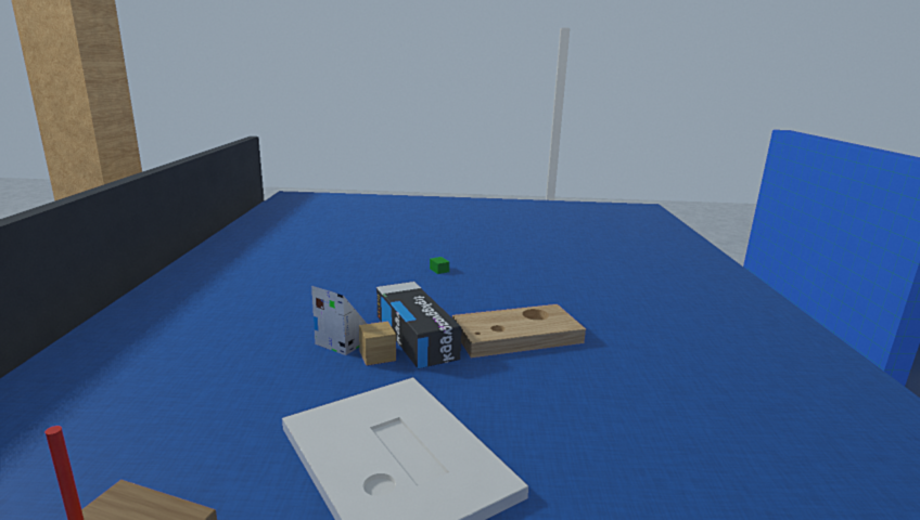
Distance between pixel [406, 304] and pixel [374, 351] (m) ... 0.068
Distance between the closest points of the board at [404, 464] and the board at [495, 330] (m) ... 0.078
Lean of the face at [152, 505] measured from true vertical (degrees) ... 90
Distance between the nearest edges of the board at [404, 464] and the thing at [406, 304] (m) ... 0.032
